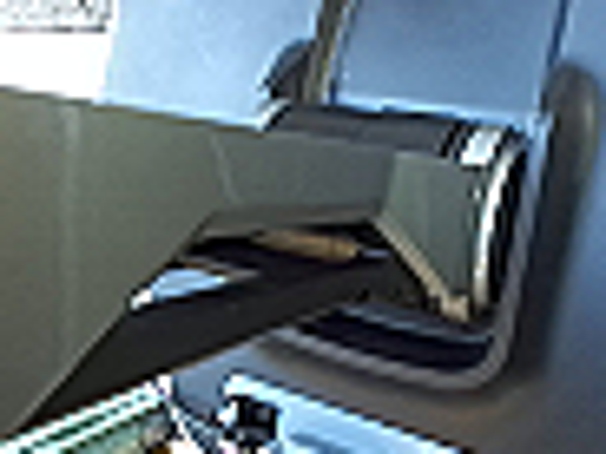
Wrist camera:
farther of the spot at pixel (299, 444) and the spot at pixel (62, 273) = spot at pixel (299, 444)
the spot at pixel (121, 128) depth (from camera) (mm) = 147
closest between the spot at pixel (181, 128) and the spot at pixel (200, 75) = spot at pixel (181, 128)
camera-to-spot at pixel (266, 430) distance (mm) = 516
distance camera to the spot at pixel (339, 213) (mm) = 237
